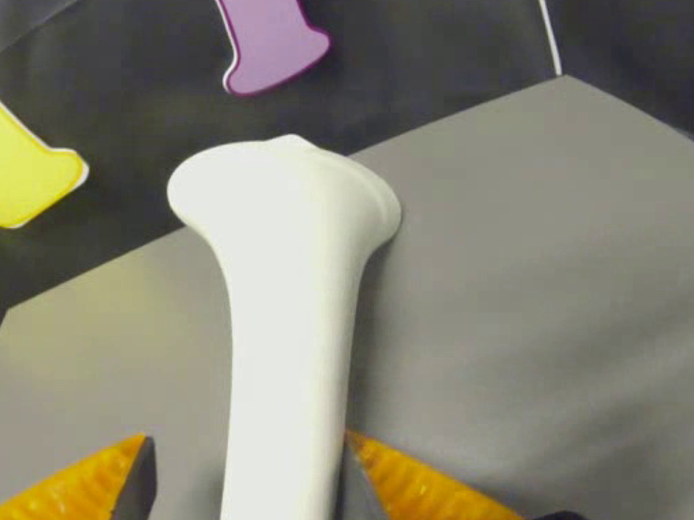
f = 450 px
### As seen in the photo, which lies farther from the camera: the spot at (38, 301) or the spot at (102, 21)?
spot at (102, 21)

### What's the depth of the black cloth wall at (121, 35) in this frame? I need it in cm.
38.6

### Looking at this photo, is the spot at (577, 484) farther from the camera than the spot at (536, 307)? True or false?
false

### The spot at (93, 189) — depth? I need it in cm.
48.6

